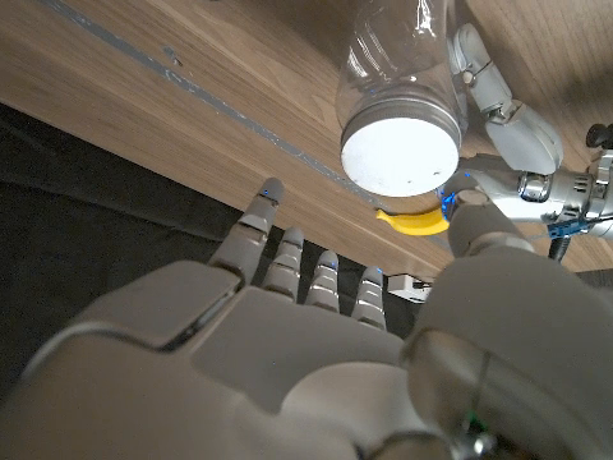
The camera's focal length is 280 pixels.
Along the camera's optical axis, how much farther is pixel (41, 46) than pixel (585, 93)? Report lengths in centimetres. Answer: Pixel (41, 46) is farther by 12.0cm.
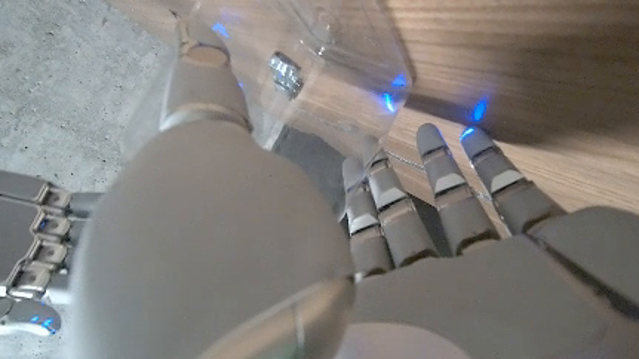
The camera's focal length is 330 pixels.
Along the camera's optical axis, how much farther is pixel (33, 288) than pixel (489, 260)? Report lengths in centimetres. Answer: Pixel (33, 288) is farther by 20.6cm.
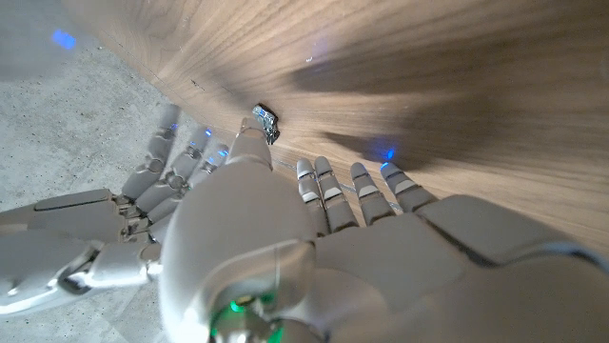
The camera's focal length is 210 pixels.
Along the camera's optical axis, how much farther is pixel (179, 76) than pixel (396, 291)? Report lengths in centimetres. Answer: Pixel (179, 76) is farther by 33.1cm.
